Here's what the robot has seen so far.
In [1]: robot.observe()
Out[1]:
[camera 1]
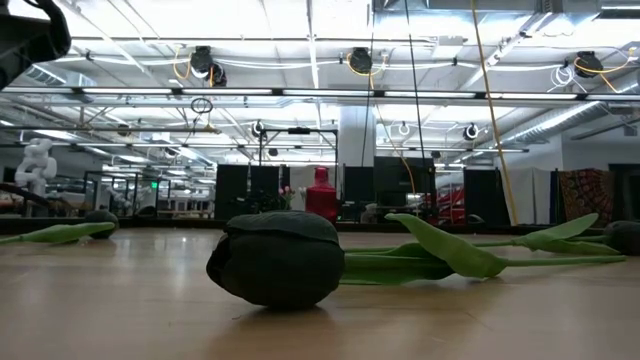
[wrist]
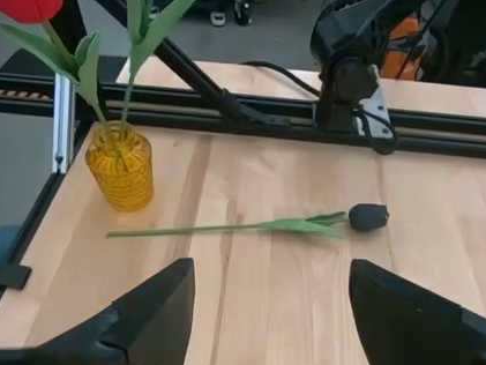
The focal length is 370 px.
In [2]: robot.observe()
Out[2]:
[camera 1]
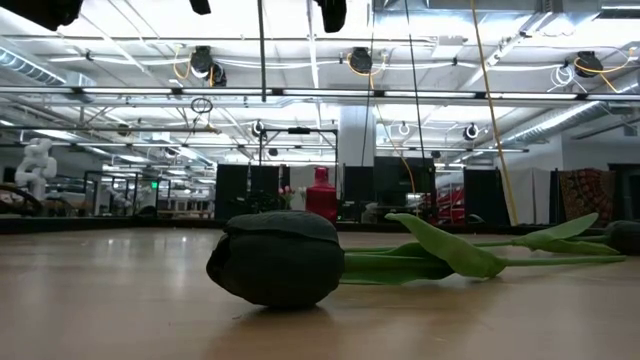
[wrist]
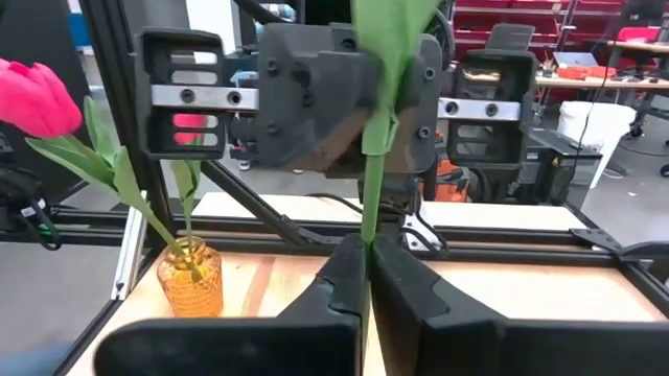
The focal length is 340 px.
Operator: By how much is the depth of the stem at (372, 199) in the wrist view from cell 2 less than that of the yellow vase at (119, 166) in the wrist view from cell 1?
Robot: 313 millimeters
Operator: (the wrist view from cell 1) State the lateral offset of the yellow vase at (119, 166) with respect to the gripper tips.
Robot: left by 145 millimeters
